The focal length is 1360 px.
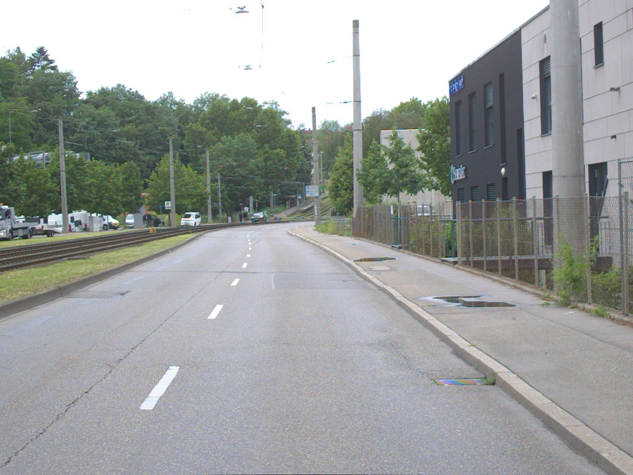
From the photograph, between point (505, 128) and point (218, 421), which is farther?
point (505, 128)

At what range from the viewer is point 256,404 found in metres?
11.0

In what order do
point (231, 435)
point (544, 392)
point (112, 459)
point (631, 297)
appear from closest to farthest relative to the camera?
point (112, 459)
point (231, 435)
point (544, 392)
point (631, 297)

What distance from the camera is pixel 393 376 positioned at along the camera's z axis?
43.3ft

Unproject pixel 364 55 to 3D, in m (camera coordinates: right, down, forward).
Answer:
(2.78, -10.42, 78.15)

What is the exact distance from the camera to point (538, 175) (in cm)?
4449

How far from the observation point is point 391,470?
26.7ft

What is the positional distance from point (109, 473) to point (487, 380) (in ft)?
18.7

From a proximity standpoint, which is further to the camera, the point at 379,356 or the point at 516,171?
the point at 516,171

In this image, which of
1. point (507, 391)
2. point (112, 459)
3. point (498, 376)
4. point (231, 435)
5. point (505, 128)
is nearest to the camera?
point (112, 459)

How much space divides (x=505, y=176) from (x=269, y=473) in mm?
43886

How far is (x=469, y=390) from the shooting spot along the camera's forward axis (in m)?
12.2

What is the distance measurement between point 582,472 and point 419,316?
1232 cm

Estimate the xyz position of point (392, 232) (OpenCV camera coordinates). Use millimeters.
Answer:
(3138, -213, 56174)

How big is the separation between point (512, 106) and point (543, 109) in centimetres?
578

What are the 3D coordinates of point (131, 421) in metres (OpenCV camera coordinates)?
(-1.37, 1.35, 10.01)

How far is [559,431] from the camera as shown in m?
9.92

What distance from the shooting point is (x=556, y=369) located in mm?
13047

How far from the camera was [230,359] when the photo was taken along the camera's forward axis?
47.2ft

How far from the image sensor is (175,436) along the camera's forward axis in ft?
31.5

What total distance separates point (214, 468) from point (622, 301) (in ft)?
41.3

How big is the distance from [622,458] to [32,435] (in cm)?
400

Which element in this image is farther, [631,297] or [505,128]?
[505,128]
